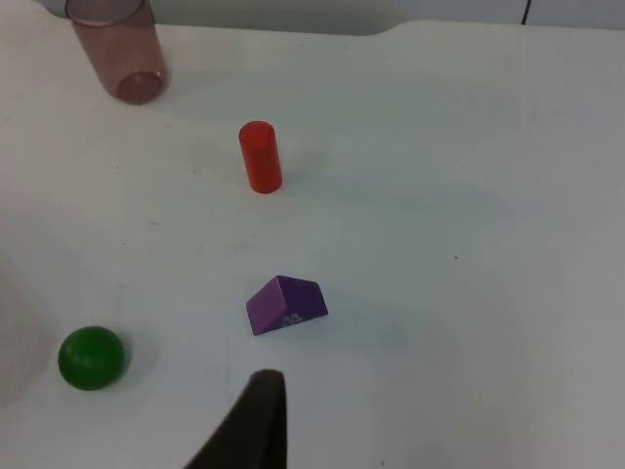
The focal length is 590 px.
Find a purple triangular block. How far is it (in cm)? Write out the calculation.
Pixel: (285, 304)
Edges: (247, 311), (320, 290)
Size in pixels = sqrt((320 - 247)^2 + (311 - 290)^2) = 76 px
True size: about 5.8 cm
Distance from the camera = focal length * true size / size in pixels = 590 * 5.8 / 76 = 45.0 cm
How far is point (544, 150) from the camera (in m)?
0.527
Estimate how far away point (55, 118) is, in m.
0.582
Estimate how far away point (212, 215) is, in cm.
50.9
